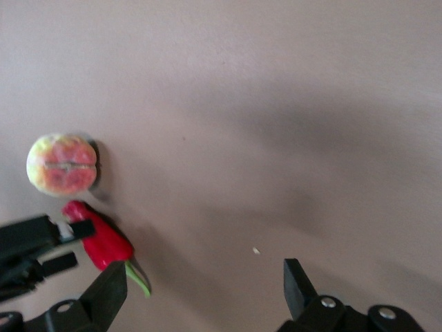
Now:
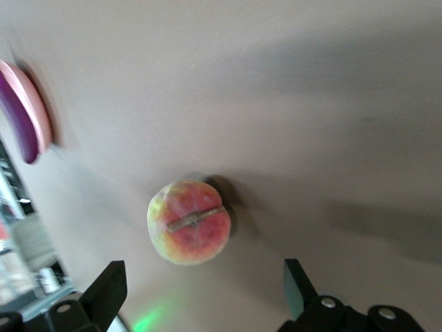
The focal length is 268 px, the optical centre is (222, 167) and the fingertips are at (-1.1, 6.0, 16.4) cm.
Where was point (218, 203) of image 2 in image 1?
[92, 162]
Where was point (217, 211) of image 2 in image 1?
[89, 168]
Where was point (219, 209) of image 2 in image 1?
[90, 167]
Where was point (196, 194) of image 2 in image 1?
[78, 150]
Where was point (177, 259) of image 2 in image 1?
[41, 187]
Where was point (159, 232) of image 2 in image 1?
[36, 164]
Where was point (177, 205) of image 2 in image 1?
[60, 151]
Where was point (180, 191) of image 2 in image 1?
[67, 143]
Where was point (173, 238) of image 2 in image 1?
[46, 172]
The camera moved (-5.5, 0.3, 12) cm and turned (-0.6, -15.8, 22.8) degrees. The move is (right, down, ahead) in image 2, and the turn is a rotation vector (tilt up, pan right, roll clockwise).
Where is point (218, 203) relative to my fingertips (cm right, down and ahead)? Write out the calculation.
In image 1: (92, 162)
Lens distortion: small
Without the rotation = (92, 162) rotated by (0.6, 15.8, -22.8) degrees = (179, 192)
Shift in x = 179 - 218 = -39 px
Pixels from centre = 179 - 222 = -43 px
Depth = (focal length * move right - pixels from centre * move ahead) / shift = (268 * (-5.5) - (-43) * 12) / (-39) = (-1474 - (-516)) / (-39) = -958 / (-39) = 24.6 cm
Right of the camera = (x - centre x) * depth / focal length = (218 - 222) * 24.6 / 268 = -0.4 cm
Down from the camera = (y - centre y) * depth / focal length = (203 - 167) * 24.6 / 268 = 3.3 cm
From the fingertips = (right, down, depth) - fingertips = (-0.4, 3.3, 24.6) - (-1.1, 6.0, 16.4) = (0.7, -2.7, 8.2) cm
If I closed now, would that point be between the fingertips? no
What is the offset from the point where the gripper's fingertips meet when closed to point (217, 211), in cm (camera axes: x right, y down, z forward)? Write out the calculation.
In image 1: (89, 168)
Lens distortion: small
Without the rotation = (89, 168) rotated by (0.6, 15.8, -22.8) degrees = (179, 199)
Shift in x = 179 - 217 = -38 px
Pixels from centre = 179 - 222 = -43 px
Depth = (focal length * move right - pixels from centre * move ahead) / shift = (268 * (-5.5) - (-43) * 12) / (-38) = (-1474 - (-516)) / (-38) = -958 / (-38) = 25.2 cm
Right of the camera = (x - centre x) * depth / focal length = (217 - 222) * 25.2 / 268 = -0.5 cm
Down from the camera = (y - centre y) * depth / focal length = (211 - 167) * 25.2 / 268 = 4.1 cm
From the fingertips = (right, down, depth) - fingertips = (-0.5, 4.1, 25.2) - (-1.1, 6.0, 16.4) = (0.6, -1.9, 8.8) cm
If I closed now, would that point be between the fingertips? no
